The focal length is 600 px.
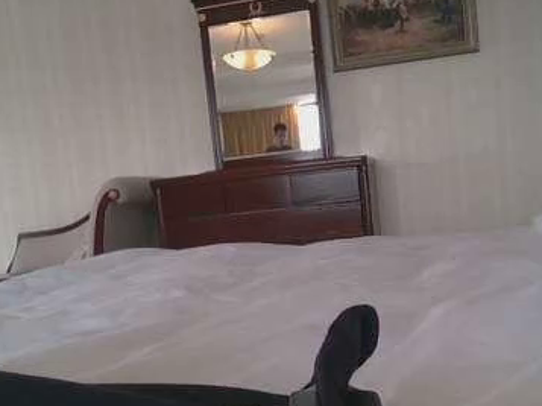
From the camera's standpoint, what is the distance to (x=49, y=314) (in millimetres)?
858

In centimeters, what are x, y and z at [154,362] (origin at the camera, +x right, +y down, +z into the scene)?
(-10.7, 14.6, 53.9)

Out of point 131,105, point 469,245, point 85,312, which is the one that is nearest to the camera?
point 85,312

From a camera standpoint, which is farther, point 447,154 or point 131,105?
point 131,105

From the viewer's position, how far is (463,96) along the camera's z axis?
10.884 feet

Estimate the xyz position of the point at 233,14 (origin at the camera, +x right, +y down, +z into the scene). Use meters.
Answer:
(-0.211, -1.071, 3.539)

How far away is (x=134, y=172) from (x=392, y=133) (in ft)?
5.232

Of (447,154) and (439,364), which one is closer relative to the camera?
(439,364)

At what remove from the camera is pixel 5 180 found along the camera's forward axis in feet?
13.180

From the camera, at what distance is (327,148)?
11.324 feet

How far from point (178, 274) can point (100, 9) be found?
122.98 inches

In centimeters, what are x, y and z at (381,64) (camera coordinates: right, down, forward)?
(62.7, -77.2, 340.6)

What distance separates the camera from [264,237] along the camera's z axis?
3118 millimetres

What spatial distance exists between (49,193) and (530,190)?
2.961 metres

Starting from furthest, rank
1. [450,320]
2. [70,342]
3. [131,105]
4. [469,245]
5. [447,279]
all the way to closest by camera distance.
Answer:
[131,105]
[469,245]
[447,279]
[70,342]
[450,320]

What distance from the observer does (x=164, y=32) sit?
3.707m

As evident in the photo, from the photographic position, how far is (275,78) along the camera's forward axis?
3535mm

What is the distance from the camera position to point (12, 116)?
13.064ft

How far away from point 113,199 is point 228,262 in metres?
1.970

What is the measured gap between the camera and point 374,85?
11.254 feet

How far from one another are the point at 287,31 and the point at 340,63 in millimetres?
354

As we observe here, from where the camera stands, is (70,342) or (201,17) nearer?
(70,342)

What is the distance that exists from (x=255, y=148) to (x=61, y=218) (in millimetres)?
1384
